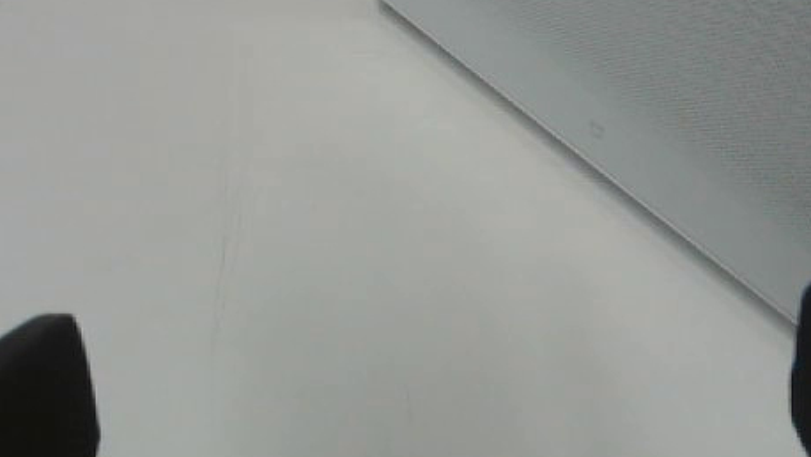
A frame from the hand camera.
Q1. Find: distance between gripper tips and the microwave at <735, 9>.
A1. Around 25.4 centimetres to the microwave at <735, 9>.

